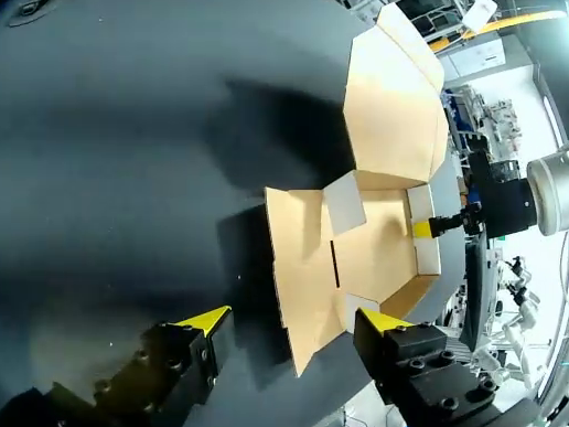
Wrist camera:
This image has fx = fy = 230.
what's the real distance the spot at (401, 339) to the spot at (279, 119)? About 186 millimetres
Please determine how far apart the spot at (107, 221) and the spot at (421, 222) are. About 352 millimetres
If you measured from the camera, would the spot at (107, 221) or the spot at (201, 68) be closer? The spot at (107, 221)
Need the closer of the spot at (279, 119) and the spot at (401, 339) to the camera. The spot at (401, 339)
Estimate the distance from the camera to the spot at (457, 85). About 3009 millimetres
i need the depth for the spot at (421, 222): About 292 millimetres
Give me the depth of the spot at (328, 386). About 179 millimetres
